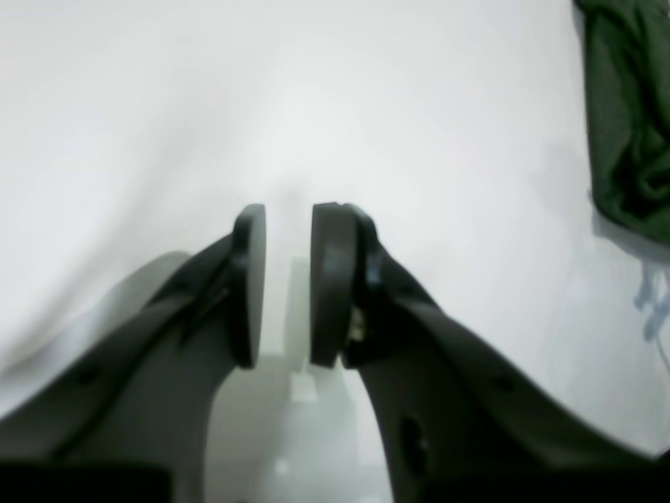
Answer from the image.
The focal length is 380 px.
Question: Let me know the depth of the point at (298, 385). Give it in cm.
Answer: 16.0 centimetres

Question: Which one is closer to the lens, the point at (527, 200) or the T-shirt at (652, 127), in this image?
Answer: the point at (527, 200)

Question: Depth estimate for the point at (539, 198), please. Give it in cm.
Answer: 24.2 centimetres

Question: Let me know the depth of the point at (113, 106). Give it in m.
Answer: 0.130 metres

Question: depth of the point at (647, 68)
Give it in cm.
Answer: 28.5 centimetres

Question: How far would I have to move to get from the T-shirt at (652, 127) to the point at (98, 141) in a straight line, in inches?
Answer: 13.8 inches

